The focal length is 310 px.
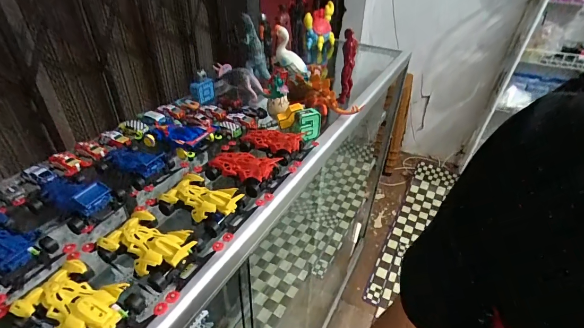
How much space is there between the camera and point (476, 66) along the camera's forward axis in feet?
7.441

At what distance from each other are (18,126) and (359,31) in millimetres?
2095

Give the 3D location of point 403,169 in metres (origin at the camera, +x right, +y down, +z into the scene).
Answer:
(0.877, 0.044, 2.481)

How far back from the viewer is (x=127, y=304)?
0.321m

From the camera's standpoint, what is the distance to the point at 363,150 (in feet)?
8.099

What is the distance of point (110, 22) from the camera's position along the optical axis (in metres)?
0.809

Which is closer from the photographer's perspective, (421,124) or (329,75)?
(329,75)

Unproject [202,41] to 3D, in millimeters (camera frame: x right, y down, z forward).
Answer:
(-303, -414, 1066)

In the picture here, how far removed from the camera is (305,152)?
58.2cm

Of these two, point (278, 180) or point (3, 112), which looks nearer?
point (278, 180)

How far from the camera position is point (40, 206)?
0.425 m

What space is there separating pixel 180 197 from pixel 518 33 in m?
2.361

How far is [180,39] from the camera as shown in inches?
39.85

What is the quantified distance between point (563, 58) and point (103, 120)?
7.067 ft

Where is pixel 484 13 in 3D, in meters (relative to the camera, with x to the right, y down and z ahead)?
(1.264, -0.986, 2.063)

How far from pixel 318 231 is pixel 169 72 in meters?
1.228

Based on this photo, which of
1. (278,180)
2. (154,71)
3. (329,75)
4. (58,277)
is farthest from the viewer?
(329,75)

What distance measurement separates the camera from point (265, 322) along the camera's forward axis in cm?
142.5

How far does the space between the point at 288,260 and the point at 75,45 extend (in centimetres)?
135.3

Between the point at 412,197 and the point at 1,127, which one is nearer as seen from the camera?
the point at 1,127

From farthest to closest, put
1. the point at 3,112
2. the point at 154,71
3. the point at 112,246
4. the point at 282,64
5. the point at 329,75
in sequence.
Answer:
1. the point at 329,75
2. the point at 154,71
3. the point at 282,64
4. the point at 3,112
5. the point at 112,246

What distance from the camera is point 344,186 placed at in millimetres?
2317

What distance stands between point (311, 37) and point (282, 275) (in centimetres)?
114.5
